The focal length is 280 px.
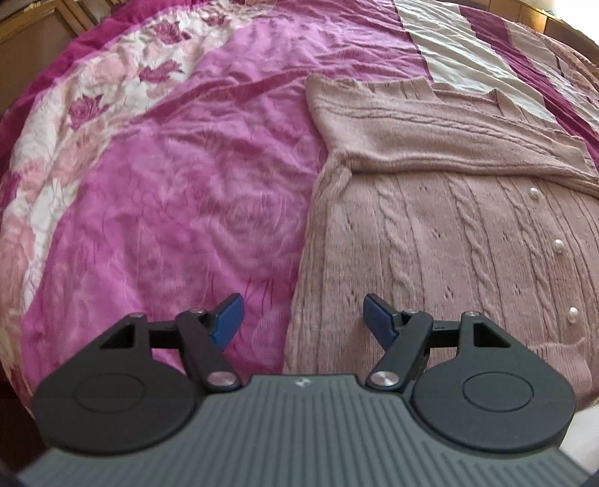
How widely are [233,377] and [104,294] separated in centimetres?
16.1

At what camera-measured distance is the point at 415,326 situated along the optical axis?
0.280ft

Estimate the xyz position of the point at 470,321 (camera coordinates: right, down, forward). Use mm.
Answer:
(59, 33, 82)

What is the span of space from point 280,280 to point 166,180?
156 millimetres

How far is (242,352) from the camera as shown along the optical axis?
0.510 feet

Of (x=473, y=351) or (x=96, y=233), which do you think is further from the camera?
(x=96, y=233)

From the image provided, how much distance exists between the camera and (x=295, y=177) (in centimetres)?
23.6

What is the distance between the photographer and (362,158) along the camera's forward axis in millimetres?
229

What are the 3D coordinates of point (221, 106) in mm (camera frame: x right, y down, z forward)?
(-109, -163, 332)

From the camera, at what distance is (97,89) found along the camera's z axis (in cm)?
34.8

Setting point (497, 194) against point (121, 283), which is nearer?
point (121, 283)

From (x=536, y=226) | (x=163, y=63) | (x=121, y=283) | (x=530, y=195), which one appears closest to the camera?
(x=121, y=283)

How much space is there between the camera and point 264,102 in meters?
0.324

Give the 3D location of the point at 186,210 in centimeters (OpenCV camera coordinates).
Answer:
(-10.0, -1.7, 22.3)

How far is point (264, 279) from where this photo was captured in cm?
18.5

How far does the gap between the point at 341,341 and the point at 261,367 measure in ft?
0.163

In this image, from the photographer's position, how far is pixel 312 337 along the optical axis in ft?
0.506

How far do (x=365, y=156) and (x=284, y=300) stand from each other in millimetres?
138

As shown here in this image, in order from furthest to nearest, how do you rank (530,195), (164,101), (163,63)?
(163,63)
(164,101)
(530,195)

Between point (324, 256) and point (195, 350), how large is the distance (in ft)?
0.406

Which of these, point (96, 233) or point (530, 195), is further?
point (530, 195)

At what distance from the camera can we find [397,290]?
173 millimetres

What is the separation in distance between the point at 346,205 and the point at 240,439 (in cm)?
18.3
